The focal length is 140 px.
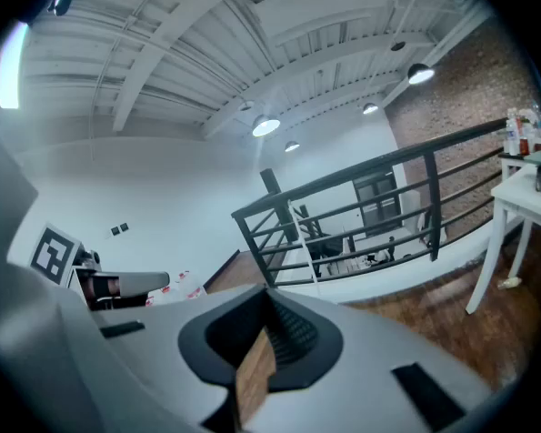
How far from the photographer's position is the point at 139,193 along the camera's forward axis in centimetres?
152.8

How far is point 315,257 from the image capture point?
12.770ft

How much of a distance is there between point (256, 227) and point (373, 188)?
644.1 cm

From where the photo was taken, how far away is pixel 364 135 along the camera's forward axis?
4.496 meters

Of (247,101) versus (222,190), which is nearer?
(247,101)

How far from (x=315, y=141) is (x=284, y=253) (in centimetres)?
525.2

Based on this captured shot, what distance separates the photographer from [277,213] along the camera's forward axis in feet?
6.318

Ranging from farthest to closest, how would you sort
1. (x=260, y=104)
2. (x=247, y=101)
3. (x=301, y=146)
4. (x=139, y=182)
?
(x=301, y=146)
(x=260, y=104)
(x=247, y=101)
(x=139, y=182)

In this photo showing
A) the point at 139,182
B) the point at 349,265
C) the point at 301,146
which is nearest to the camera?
the point at 139,182

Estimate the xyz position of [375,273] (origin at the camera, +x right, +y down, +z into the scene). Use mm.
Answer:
(910, 490, 980)

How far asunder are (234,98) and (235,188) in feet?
7.120

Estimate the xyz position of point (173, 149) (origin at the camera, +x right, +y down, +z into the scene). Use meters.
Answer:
(-1.819, -1.257, 2.086)

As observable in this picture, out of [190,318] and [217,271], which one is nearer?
[190,318]

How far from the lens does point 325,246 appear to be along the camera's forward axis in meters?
5.277

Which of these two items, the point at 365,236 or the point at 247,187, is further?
the point at 365,236

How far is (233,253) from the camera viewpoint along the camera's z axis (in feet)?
9.909

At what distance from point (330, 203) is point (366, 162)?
550.9 cm

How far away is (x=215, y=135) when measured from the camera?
322.4cm

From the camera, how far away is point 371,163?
26.66 inches

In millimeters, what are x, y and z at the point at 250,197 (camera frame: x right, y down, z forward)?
(-620, -580, 4202)

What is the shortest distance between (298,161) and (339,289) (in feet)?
18.260

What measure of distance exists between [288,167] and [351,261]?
179.44 inches

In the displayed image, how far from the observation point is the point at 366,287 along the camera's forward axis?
917mm
